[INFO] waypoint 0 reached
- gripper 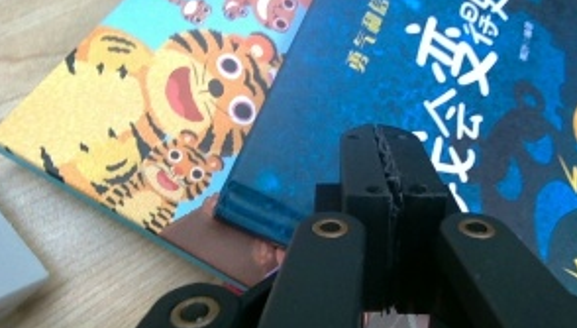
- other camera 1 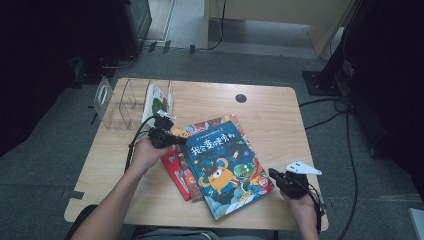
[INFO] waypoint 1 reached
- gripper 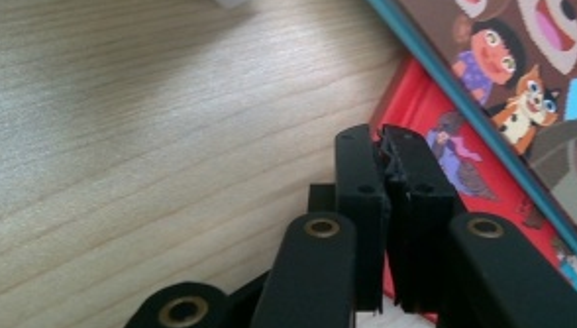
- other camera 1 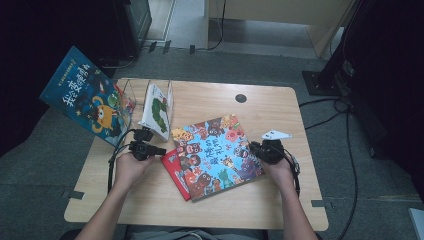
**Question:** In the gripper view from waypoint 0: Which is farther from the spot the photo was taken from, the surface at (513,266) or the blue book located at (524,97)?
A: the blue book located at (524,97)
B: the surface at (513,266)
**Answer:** A

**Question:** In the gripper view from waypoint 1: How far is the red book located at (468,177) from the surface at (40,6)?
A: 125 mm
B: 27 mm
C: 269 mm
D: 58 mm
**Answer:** A

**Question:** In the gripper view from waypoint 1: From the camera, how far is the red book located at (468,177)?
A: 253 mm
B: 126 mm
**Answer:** B

